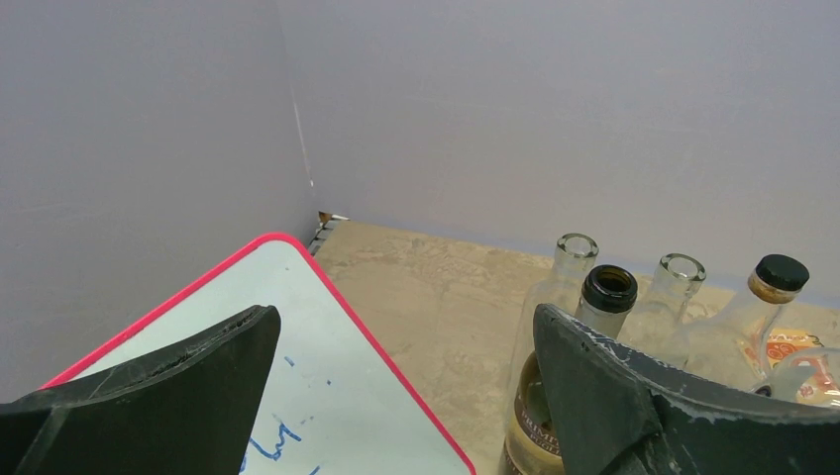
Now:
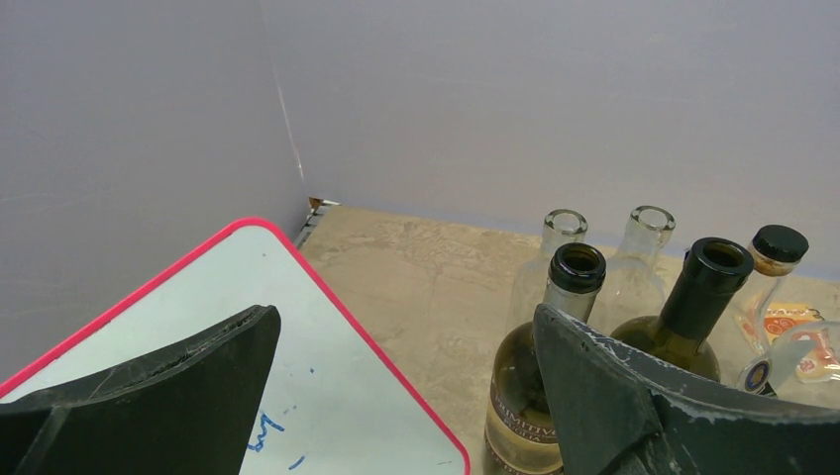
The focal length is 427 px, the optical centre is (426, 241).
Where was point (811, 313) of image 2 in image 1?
[811, 339]
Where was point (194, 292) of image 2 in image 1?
[221, 303]
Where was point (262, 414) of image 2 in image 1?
[281, 423]
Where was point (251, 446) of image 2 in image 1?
[269, 455]
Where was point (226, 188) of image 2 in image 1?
[241, 201]
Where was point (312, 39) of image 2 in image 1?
[330, 60]
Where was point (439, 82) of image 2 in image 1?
[452, 105]
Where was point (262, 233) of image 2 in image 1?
[286, 247]
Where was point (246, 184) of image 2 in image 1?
[260, 197]
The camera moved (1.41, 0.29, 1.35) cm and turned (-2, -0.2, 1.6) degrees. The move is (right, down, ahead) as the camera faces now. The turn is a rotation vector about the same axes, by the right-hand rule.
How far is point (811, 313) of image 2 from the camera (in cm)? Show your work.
Match in image 1: (811, 339)
Lens distortion: small
Corrected for the turn = (811, 339) rotated by (2, 0.2, -1.6) degrees = (813, 313)
Parallax in x = 813 − 811 = 2 px, too small to triangulate
Depth by eye ≈ 52.7 cm
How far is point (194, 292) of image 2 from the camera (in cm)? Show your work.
Match in image 1: (221, 303)
Lens distortion: small
Corrected for the turn = (221, 303) rotated by (2, 0.2, -1.6) degrees = (225, 293)
Parallax in x = 225 − 194 = 31 px
Pixels from centre = 225 − 426 = -201 px
Depth = (focal length × move right − pixels from centre × move ahead) ÷ parallax = (427 × 1.41 − (-201) × 1.35) ÷ 31 = (602.07 − (-271.35)) ÷ 31 = 873.42 ÷ 31 = 28.2 cm
